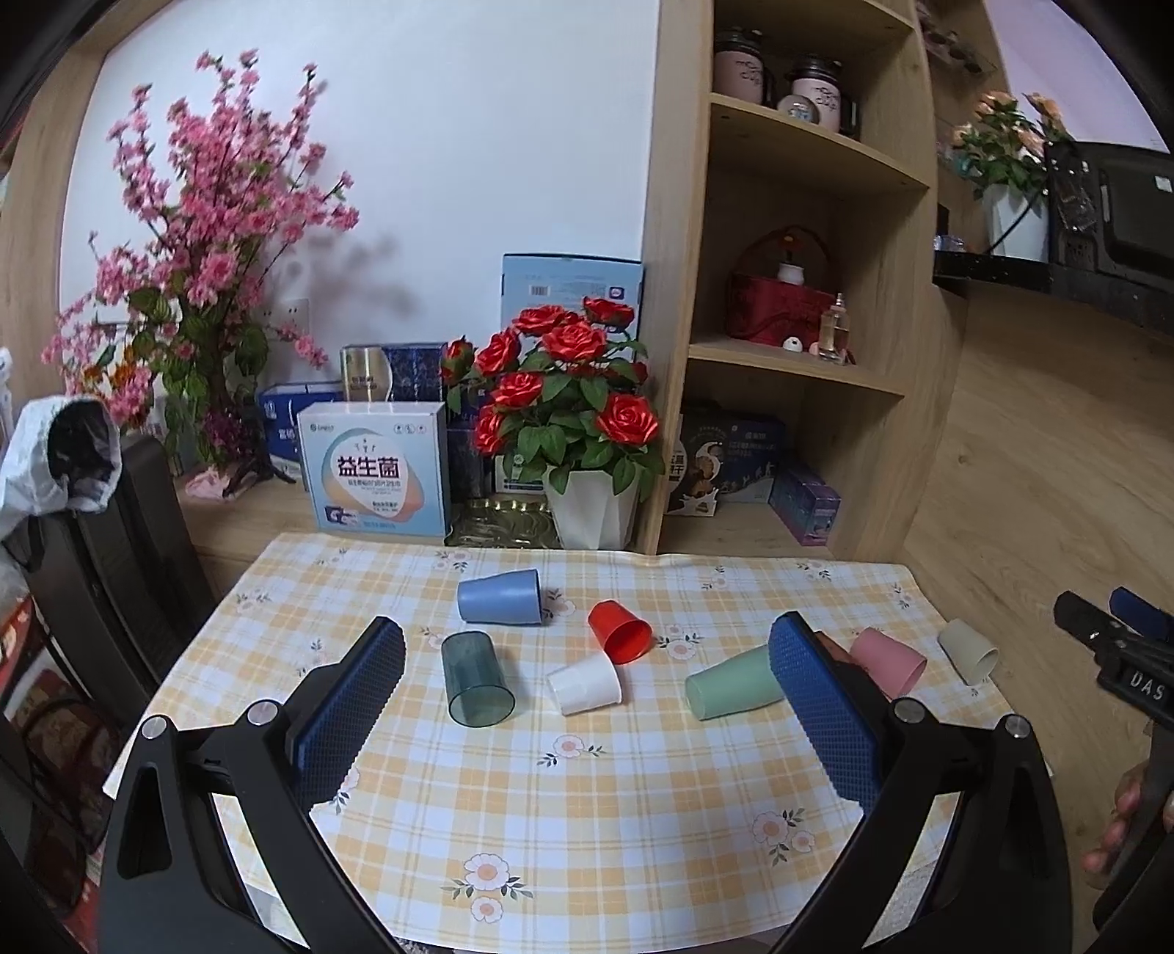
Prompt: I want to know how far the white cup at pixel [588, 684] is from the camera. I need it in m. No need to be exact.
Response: 0.44 m

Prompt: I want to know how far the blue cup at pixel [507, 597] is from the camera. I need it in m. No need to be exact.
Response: 0.56 m

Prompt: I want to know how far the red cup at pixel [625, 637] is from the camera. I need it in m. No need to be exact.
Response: 0.55 m

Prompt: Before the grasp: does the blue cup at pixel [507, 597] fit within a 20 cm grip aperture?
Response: yes

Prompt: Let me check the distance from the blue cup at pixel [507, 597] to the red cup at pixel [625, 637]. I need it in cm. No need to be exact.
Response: 16 cm

